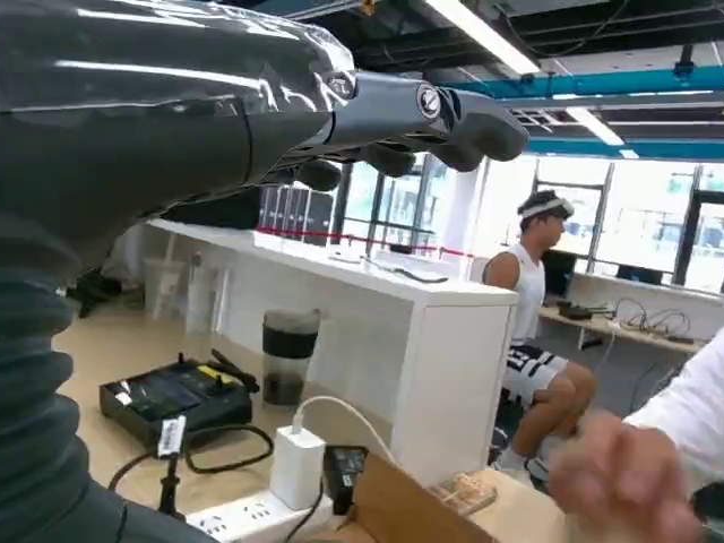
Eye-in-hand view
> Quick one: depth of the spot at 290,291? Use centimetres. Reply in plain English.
Along the camera's viewing axis, the spot at 290,291 is 97.4 centimetres out.
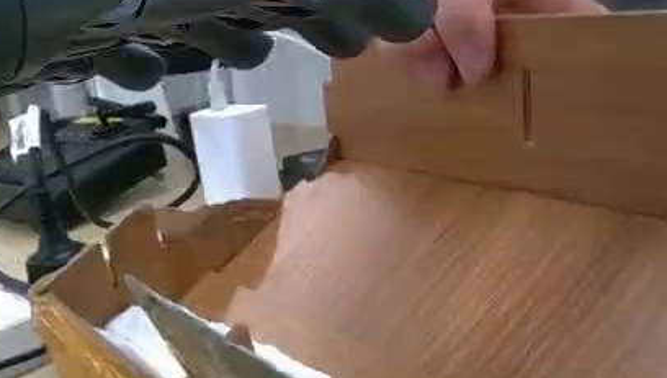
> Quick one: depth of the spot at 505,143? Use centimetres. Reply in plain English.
Along the camera's viewing axis, the spot at 505,143 is 25.6 centimetres out.
